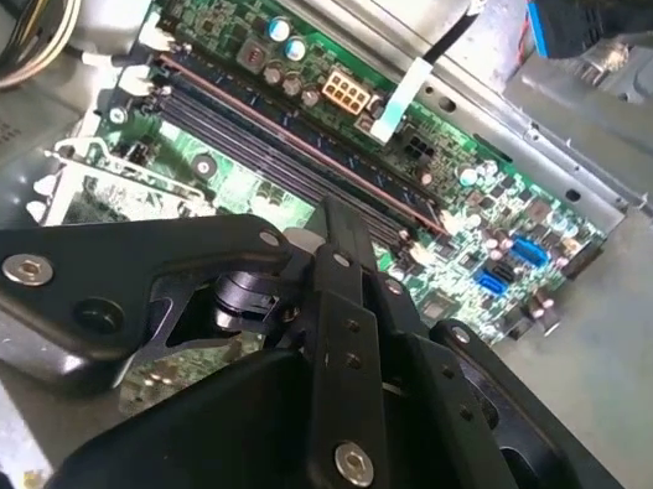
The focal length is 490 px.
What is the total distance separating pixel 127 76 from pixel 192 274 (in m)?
0.136

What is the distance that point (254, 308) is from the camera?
4.47 inches

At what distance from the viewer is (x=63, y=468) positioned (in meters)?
0.055

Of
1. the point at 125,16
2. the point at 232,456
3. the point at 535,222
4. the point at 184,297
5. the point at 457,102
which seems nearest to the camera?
the point at 232,456

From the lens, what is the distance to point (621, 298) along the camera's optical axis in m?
0.234

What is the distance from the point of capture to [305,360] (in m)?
0.084

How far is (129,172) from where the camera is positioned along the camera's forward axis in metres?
0.219

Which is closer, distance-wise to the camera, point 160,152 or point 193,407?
point 193,407

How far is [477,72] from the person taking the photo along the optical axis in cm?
22.7

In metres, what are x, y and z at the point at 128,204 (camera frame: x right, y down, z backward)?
(-0.098, -0.020, -0.240)

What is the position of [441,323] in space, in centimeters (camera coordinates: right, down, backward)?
(2.8, 1.9, -11.9)

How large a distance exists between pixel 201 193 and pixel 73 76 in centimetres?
7.7

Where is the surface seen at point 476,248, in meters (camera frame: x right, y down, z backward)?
(0.078, 0.002, -0.256)

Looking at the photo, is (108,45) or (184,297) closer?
(184,297)

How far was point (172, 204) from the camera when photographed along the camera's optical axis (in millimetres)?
234

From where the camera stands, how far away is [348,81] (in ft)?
0.660

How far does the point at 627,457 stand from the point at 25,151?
265 mm

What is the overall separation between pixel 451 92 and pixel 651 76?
0.093 meters

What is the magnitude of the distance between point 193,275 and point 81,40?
6.72 inches

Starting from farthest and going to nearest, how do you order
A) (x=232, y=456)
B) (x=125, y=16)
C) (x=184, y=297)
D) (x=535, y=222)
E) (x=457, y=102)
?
1. (x=535, y=222)
2. (x=457, y=102)
3. (x=125, y=16)
4. (x=184, y=297)
5. (x=232, y=456)

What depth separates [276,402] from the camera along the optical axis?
7.7 cm

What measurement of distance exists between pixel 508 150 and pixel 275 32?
12.5 centimetres

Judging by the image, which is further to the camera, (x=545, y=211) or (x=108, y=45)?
(x=545, y=211)
